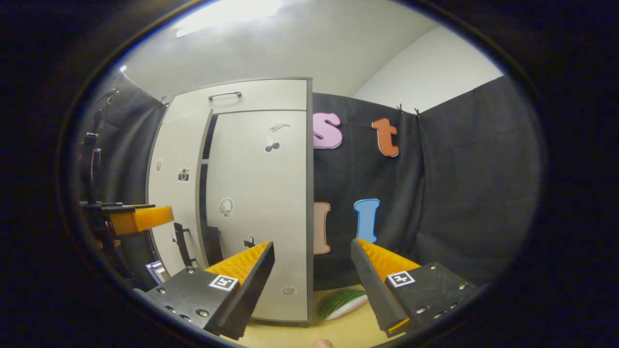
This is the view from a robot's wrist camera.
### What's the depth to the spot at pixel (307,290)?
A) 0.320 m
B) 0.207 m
A

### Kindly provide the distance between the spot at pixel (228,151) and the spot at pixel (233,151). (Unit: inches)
0.5 in.

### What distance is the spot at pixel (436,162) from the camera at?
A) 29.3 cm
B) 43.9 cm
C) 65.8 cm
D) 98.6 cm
C

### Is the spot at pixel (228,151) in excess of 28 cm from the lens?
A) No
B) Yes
B

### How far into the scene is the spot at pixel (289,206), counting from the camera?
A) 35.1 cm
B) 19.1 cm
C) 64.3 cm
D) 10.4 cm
A

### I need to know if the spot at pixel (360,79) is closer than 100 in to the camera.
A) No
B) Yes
B

